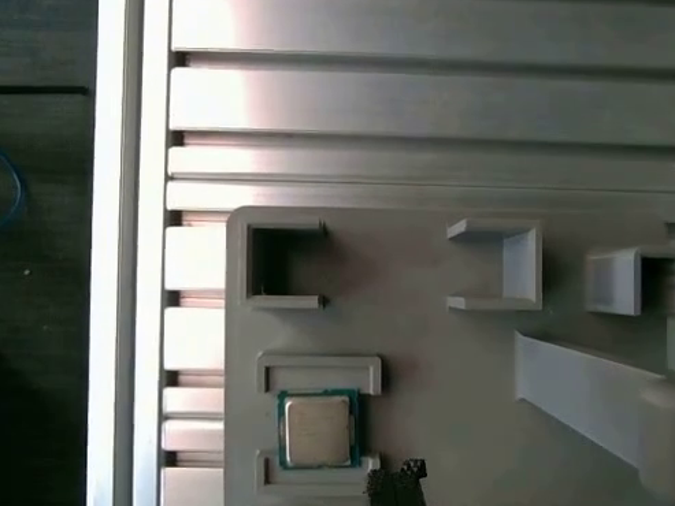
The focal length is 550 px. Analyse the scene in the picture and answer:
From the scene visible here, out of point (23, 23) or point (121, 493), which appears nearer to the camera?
point (121, 493)

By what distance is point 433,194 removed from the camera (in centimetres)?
27.3

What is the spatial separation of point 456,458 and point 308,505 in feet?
0.25

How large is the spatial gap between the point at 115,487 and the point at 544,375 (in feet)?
0.70

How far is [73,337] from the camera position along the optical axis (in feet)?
3.68

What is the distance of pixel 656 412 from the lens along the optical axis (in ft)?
0.42

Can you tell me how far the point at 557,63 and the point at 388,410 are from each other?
195 mm

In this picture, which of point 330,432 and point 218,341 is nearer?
point 330,432

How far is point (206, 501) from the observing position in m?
0.27

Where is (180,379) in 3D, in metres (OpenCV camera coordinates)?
(-0.079, 0.064, 0.273)

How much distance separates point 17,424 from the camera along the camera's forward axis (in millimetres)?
1113

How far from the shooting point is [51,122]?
1160 millimetres

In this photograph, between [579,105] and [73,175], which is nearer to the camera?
[579,105]

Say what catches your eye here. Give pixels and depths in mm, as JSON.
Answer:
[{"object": "cpu", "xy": [318, 430], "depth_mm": 247}, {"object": "slatted metal table", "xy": [471, 80], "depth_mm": 275}, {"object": "grey fixture tray", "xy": [444, 395], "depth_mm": 261}]

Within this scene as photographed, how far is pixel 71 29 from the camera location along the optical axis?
1.17m

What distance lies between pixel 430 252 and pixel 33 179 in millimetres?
1128

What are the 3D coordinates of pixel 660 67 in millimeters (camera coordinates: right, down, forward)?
(166, -95, 274)

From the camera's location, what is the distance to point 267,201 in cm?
27.5
